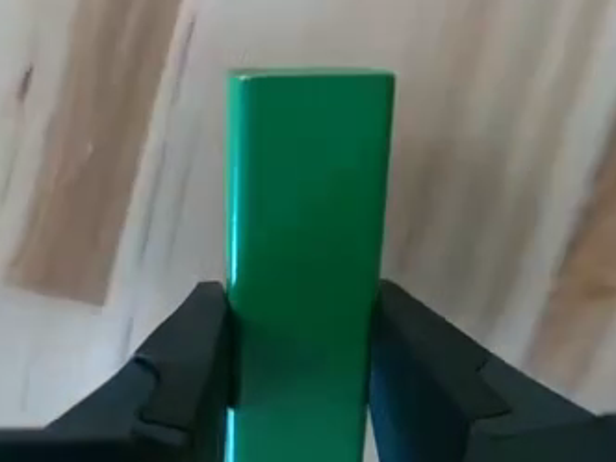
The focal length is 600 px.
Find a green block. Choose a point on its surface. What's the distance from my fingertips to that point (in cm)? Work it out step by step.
Where the fingertips would meet: pixel (297, 314), depth ≈ 11.0 cm
Green block: pixel (308, 114), depth ≈ 8.4 cm
Ahead = object depth - fingertip depth = 8.4 - 11.0 = -2.6 cm
Right of the fingertips ≈ -0.1 cm
Down from the fingertips ≈ -3.2 cm
Distance = √(ahead² + right² + down²) = √((-2.6)² + (-0.1)² + (-3.2)²) = 4.1 cm
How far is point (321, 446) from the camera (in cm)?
9.5
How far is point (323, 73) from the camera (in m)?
0.088
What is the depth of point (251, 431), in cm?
9.4
